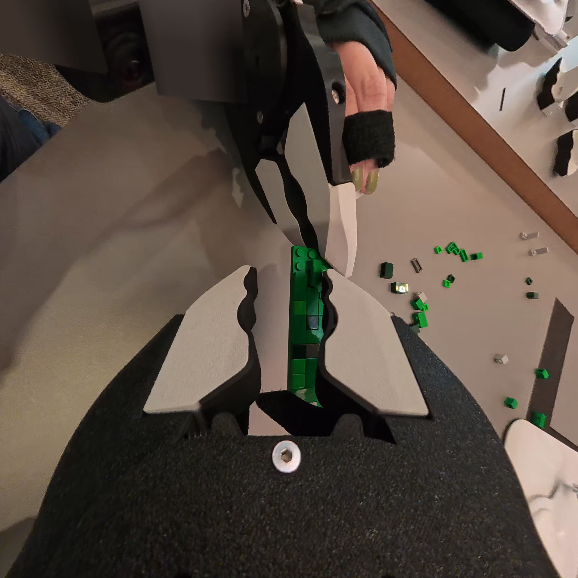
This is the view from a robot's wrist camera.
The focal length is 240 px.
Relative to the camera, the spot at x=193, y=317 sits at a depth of 3.6 in.
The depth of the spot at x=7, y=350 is 6.4 in.
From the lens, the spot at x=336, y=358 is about 3.0 in away.
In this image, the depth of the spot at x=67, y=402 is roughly 6.6 in.
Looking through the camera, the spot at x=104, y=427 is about 2.3 in away.
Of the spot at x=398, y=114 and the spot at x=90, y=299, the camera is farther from the spot at x=398, y=114.
